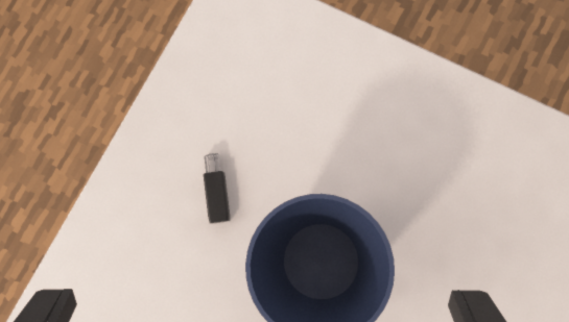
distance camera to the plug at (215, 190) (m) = 0.386
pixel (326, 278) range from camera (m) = 0.375
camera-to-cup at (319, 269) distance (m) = 0.377
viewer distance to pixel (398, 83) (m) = 0.399
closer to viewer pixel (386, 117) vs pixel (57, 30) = pixel (386, 117)
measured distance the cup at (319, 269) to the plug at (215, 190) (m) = 0.102
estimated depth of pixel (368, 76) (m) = 0.402
